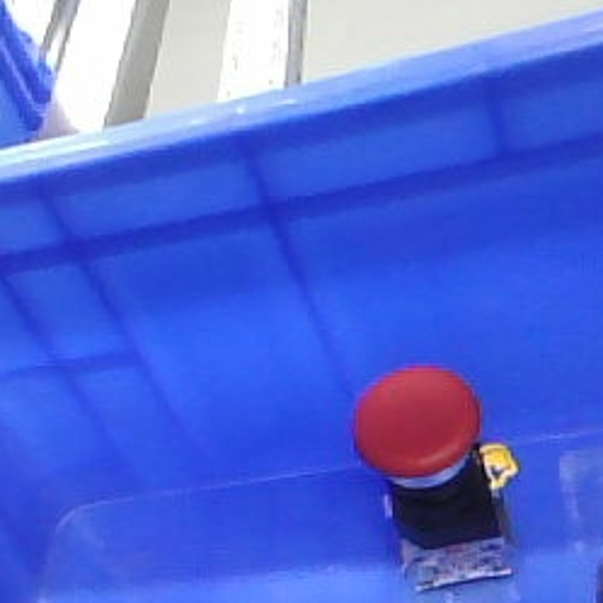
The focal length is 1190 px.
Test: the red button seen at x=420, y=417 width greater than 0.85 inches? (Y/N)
Y

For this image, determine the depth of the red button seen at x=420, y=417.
Looks like 13.8 inches.

